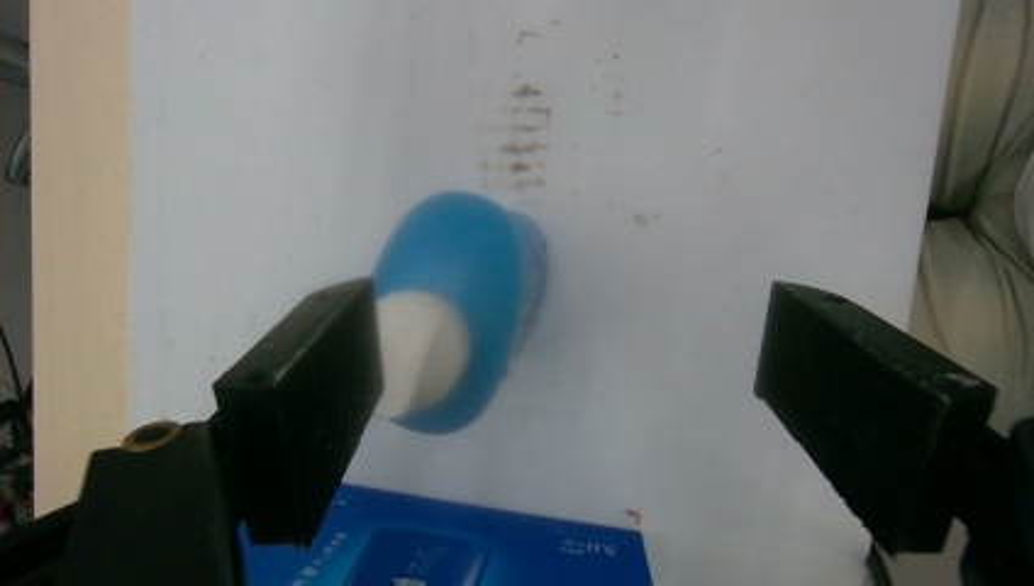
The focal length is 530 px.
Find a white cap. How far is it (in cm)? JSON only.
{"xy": [420, 350], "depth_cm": 14.1}
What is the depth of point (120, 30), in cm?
34.6
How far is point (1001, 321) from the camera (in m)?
0.40
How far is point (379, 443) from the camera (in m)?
0.35
